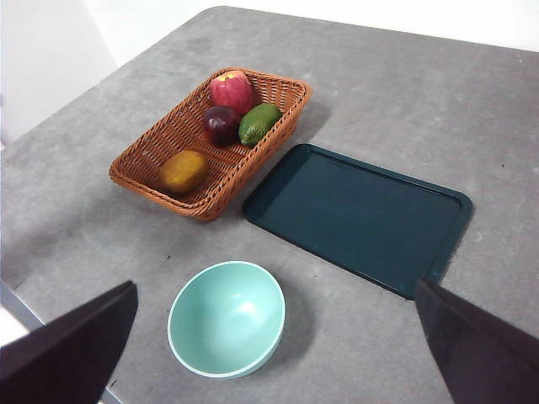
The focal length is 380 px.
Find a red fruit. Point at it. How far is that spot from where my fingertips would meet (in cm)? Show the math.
Where the fingertips would meet: pixel (279, 292), depth ≈ 12.3 cm
Red fruit: pixel (231, 90), depth ≈ 60.4 cm
Forward = object depth - fingertip depth = 60.4 - 12.3 = 48.1 cm
Right of the fingertips ≈ -7.3 cm
Down from the fingertips ≈ -20.5 cm
Distance = sqrt(forward^2 + right^2 + down^2) = sqrt(48.1^2 + (-7.3)^2 + (-20.5)^2) = 52.8 cm
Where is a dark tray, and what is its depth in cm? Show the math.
Position in the image: (390, 226)
Edge pixels: (273, 169), (450, 253)
Apparent size = sqrt((450 - 273)^2 + (253 - 169)^2) = 196 px
Real size ≈ 26.5 cm
Depth = focal length * real size / apparent size = 380 * 26.5 / 196 = 51.4 cm
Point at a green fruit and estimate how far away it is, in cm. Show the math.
Position in the image: (263, 117)
Edge pixels: (241, 140), (273, 104)
Apparent size = sqrt((273 - 241)^2 + (140 - 104)^2) = 48 px
Real size ≈ 7.4 cm
Depth = focal length * real size / apparent size = 380 * 7.4 / 48 = 58.6 cm
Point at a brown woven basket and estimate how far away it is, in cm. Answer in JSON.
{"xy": [178, 130], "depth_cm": 61.6}
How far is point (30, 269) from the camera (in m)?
0.534
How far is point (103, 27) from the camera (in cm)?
133.2
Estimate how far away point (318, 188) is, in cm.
53.3
